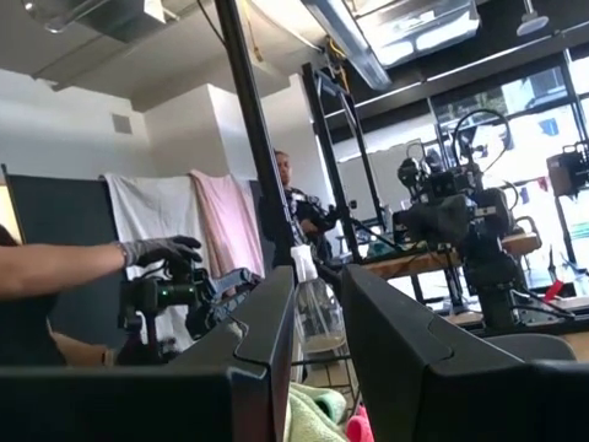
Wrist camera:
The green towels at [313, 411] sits 12 in from the camera.
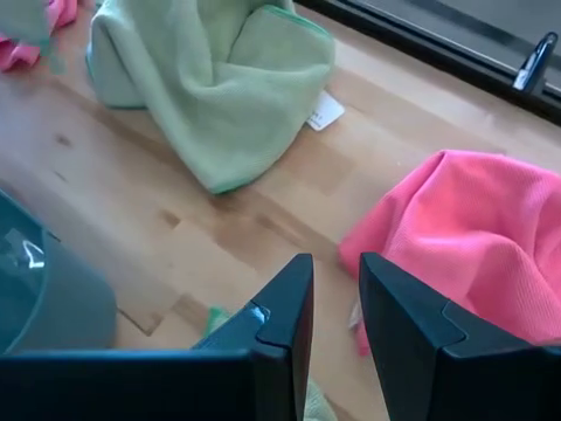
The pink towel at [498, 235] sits 10 in from the camera.
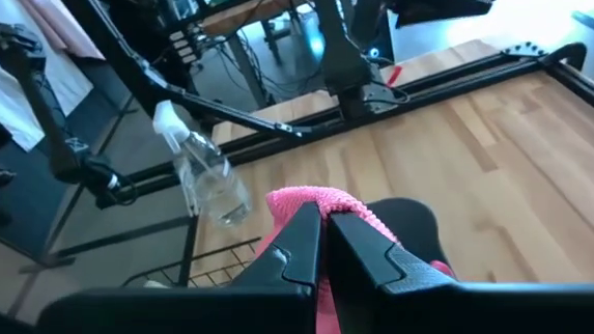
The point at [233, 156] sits 30 in from the camera.
